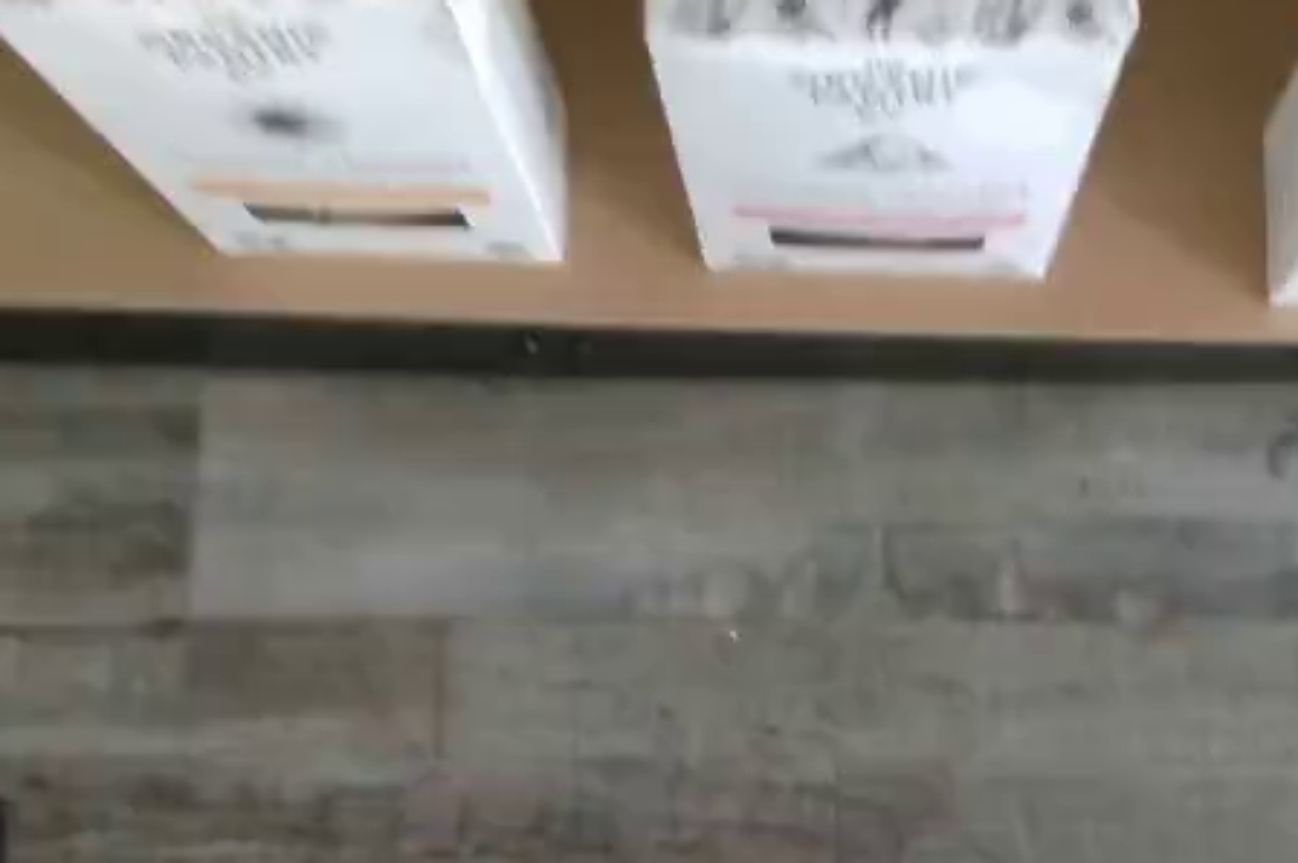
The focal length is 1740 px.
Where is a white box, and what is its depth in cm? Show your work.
Location: (323, 79)
Edge pixels: (56, 86), (554, 86)
Span in pixels = 554 − 56 = 498 px
Actual span ≈ 14.9 cm
Distance from the camera = focal length × actual span ÷ span in pixels = 1740 × 14.9 ÷ 498 = 52.1 cm
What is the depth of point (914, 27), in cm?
43.3
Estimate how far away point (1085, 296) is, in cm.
61.2
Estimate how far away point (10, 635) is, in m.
0.663
